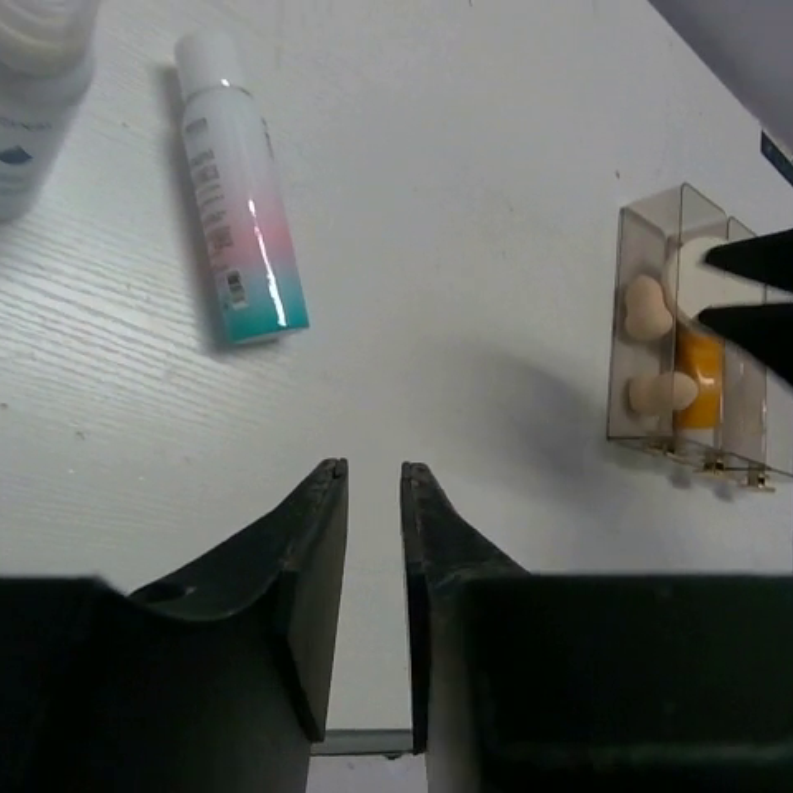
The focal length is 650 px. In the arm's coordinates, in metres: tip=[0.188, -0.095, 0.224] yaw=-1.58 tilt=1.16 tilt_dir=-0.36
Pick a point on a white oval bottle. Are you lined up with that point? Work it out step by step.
White oval bottle: at (17, 65)
Going straight down, the gripper lands at: (112, 487)
Offset right in the picture ≈ -0.071 m
Offset up in the picture ≈ 0.119 m
Picture right, in the arm's axes = (cos(yaw), sin(yaw)) = (cos(-1.58), sin(-1.58)) = (-0.009, -1.000)
Picture up, in the arm's axes = (-sin(yaw), cos(yaw)) = (1.000, -0.009)
Move = offset right × picture right + offset up × picture up = -0.071 × (-0.009, -1.000) + 0.119 × (1.000, -0.009) = (0.120, 0.070) m
New position = tip + move = (0.188, -0.095) + (0.120, 0.070) = (0.308, -0.025) m
Length of the move = √(0.120² + 0.070²) = 0.139 m
Lined up (within 0.02 m)? 0.139 ≥ 0.02, so no
